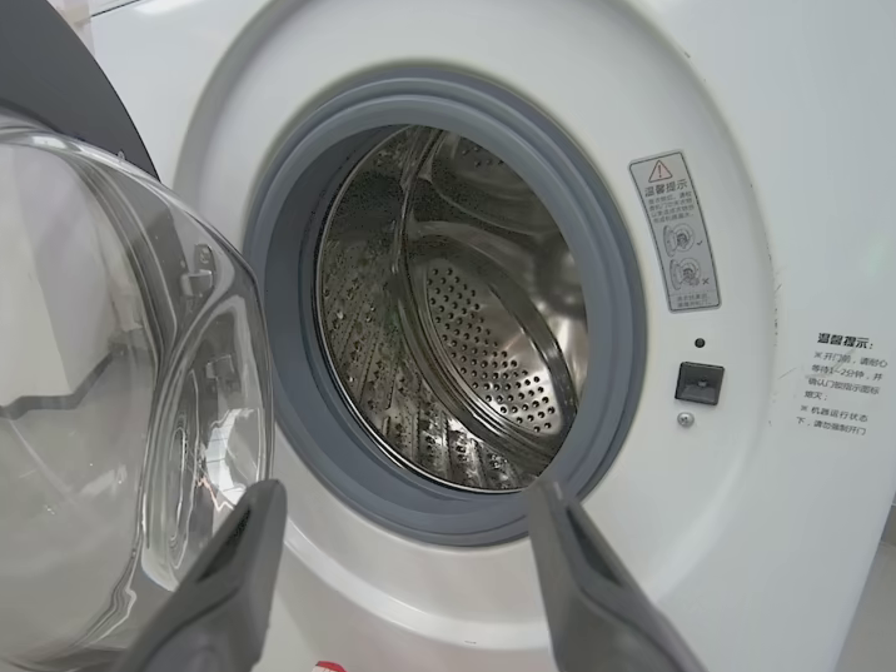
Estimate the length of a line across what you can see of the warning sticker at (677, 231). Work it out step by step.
Physical size ~ 8.0 cm
Edge pixels: (656, 156), (699, 308)
Apparent size = sqrt((699 - 656)**2 + (308 - 156)**2) = 158 px
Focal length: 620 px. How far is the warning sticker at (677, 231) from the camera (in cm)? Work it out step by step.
Distance = focal length * physical size / apparent size = 620 * 8.0 / 158 = 31.4 cm
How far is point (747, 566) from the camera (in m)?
0.324
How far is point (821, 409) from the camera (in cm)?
28.3
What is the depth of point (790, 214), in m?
0.268
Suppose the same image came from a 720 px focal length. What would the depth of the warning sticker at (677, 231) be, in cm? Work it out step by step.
Distance = focal length * physical size / apparent size = 720 * 8.0 / 158 = 36.5 cm
